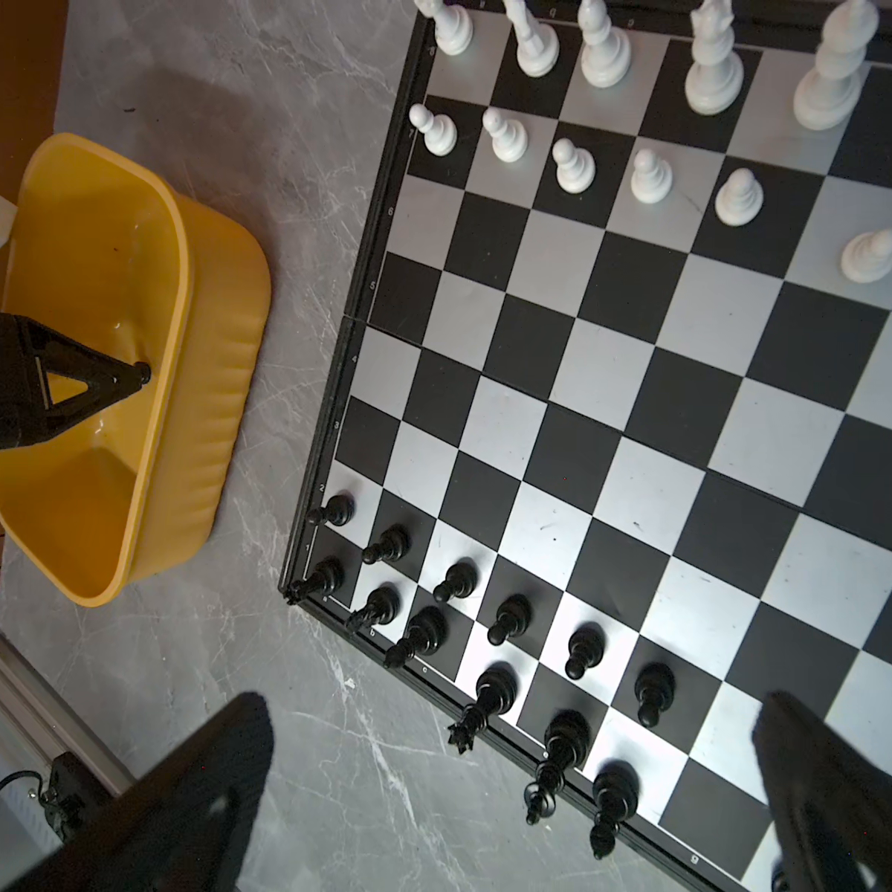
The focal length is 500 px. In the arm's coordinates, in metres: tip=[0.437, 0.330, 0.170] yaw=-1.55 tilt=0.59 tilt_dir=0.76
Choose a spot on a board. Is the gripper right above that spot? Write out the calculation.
Board: pixel (842, 490)
Going straight down, the gripper lands at: (632, 544)
Gap right in the picture: about 0.077 m
Gap up in the picture: about 0.026 m
Picture right, in the arm's axes = (cos(yaw), sin(yaw)) = (cos(-1.55), sin(-1.55)) = (0.021, -1.000)
Picture up, in the arm's axes = (-sin(yaw), cos(yaw)) = (1.000, 0.021)
Move = gap right * picture right + gap up * picture up = 0.077 * (0.021, -1.000) + 0.026 * (1.000, 0.021) = (0.028, -0.076) m
New position = tip + move = (0.437, 0.330) + (0.028, -0.076) = (0.465, 0.254) m
Length of the move = sqrt(0.028^2 + (-0.076)^2) = 0.081 m
Lined up (within 0.02 m)? 0.081 >= 0.02, so no
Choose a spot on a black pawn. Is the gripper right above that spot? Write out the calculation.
Black pawn: pixel (654, 689)
Going straight down, the gripper lands at: (632, 544)
Gap right in the picture: about 0.011 m
Gap up in the picture: about -0.053 m
Picture right, in the arm's axes = (cos(yaw), sin(yaw)) = (cos(-1.55), sin(-1.55)) = (0.021, -1.000)
Picture up, in the arm's axes = (-sin(yaw), cos(yaw)) = (1.000, 0.021)
Move = gap right * picture right + gap up * picture up = 0.011 * (0.021, -1.000) + (-0.053) * (1.000, 0.021) = (-0.053, -0.012) m
New position = tip + move = (0.437, 0.330) + (-0.053, -0.012) = (0.384, 0.318) m
Length of the move = sqrt((-0.053)^2 + (-0.012)^2) = 0.054 m
Lined up (within 0.02 m)? 0.054 >= 0.02, so no
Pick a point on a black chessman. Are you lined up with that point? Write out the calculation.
Black chessman: pixel (495, 689)
Going straight down, the gripper lands at: (632, 544)
Gap right in the picture: about -0.061 m
Gap up in the picture: about -0.068 m
Picture right, in the arm's axes = (cos(yaw), sin(yaw)) = (cos(-1.55), sin(-1.55)) = (0.021, -1.000)
Picture up, in the arm's axes = (-sin(yaw), cos(yaw)) = (1.000, 0.021)
Move = gap right * picture right + gap up * picture up = -0.061 * (0.021, -1.000) + (-0.068) * (1.000, 0.021) = (-0.069, 0.060) m
New position = tip + move = (0.437, 0.330) + (-0.069, 0.060) = (0.368, 0.390) m
Length of the move = sqrt((-0.069)^2 + 0.060^2) = 0.091 m
Lined up (within 0.02 m)? 0.091 >= 0.02, so no
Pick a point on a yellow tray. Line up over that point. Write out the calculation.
Yellow tray: pixel (134, 267)
Going straight down, the gripper lands at: (632, 544)
Gap right in the picture: about -0.358 m
Gap up in the picture: about 0.152 m
Picture right, in the arm's axes = (cos(yaw), sin(yaw)) = (cos(-1.55), sin(-1.55)) = (0.021, -1.000)
Picture up, in the arm's axes = (-sin(yaw), cos(yaw)) = (1.000, 0.021)
Move = gap right * picture right + gap up * picture up = -0.358 * (0.021, -1.000) + 0.152 * (1.000, 0.021) = (0.144, 0.361) m
New position = tip + move = (0.437, 0.330) + (0.144, 0.361) = (0.581, 0.691) m
Length of the move = sqrt(0.144^2 + 0.361^2) = 0.389 m
Already lined up (within 0.02 m)? 0.389 >= 0.02, so no
